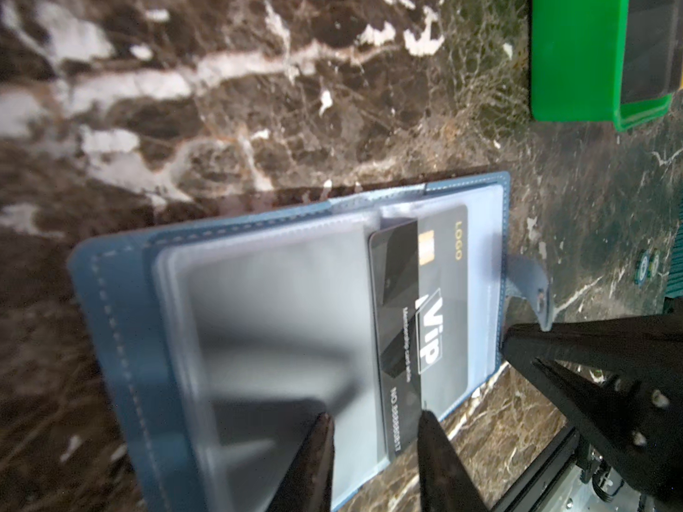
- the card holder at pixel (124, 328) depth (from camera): 71 mm.
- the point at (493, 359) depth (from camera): 160 mm.
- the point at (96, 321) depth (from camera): 69 mm.
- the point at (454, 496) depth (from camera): 62 mm.
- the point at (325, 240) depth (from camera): 89 mm.
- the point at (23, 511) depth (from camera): 73 mm.
